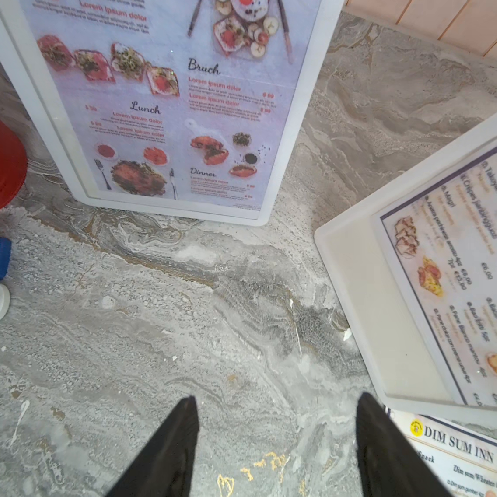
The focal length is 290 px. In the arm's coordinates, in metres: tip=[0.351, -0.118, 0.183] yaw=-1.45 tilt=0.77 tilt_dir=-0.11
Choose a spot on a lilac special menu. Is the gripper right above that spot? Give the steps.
Lilac special menu: pixel (163, 94)
Going straight down, the gripper lands at: (232, 357)
Gap right in the picture: about -0.056 m
Gap up in the picture: about 0.145 m
Picture right, in the arm's axes = (cos(yaw), sin(yaw)) = (cos(-1.45), sin(-1.45)) = (0.121, -0.993)
Picture up, in the arm's axes = (-sin(yaw), cos(yaw)) = (0.993, 0.121)
Move = gap right * picture right + gap up * picture up = -0.056 * (0.121, -0.993) + 0.145 * (0.993, 0.121) = (0.137, 0.073) m
Target = tip + move = (0.351, -0.118) + (0.137, 0.073) = (0.488, -0.045) m
Distance to move = sqrt(0.137^2 + 0.073^2) = 0.155 m
Lined up (within 0.02 m)? 0.155 >= 0.02, so no
